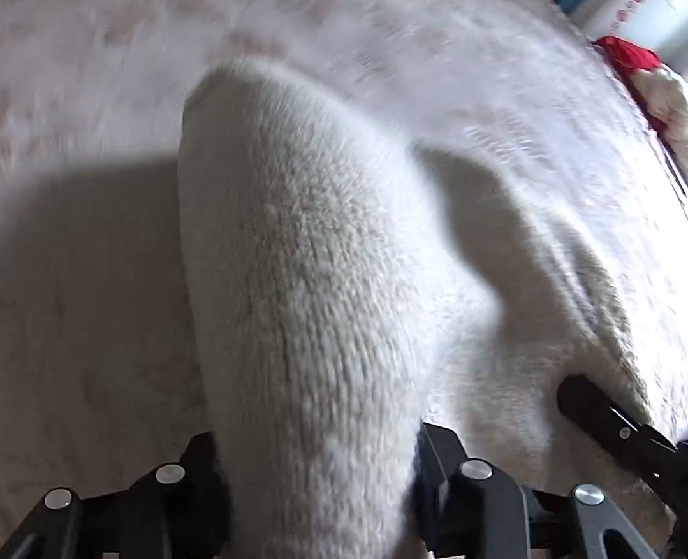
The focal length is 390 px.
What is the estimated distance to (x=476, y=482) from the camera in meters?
0.072

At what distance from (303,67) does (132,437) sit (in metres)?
0.291

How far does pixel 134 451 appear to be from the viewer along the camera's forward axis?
0.151 m

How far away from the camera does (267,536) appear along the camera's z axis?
67mm

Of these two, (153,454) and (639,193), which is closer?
(153,454)

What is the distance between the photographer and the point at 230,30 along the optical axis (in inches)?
11.04

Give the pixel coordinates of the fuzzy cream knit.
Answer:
(317, 290)

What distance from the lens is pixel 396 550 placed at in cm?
7.0

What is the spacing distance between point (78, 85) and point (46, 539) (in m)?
0.281

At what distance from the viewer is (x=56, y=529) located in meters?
0.049

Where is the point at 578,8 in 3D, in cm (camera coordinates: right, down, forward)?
(115.2, -131.8, 130.4)

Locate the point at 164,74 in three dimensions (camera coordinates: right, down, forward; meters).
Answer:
(-0.126, -0.150, 0.235)

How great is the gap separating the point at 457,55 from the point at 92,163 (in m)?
0.426

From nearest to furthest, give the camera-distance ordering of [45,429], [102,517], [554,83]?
[102,517], [45,429], [554,83]

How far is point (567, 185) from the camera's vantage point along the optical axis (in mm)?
392

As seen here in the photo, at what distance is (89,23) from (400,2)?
0.395 meters

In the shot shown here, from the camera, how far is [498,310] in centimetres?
21.7

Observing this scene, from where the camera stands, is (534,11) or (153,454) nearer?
(153,454)
